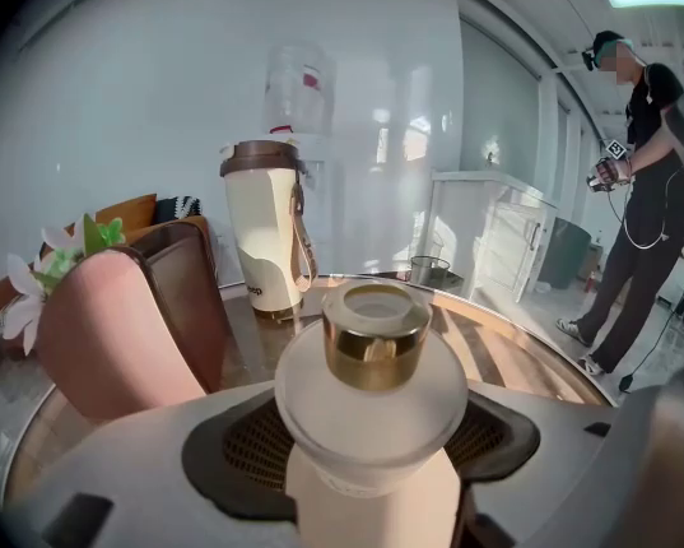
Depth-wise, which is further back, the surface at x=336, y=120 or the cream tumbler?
The surface at x=336, y=120
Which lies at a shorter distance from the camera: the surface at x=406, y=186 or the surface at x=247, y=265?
The surface at x=247, y=265
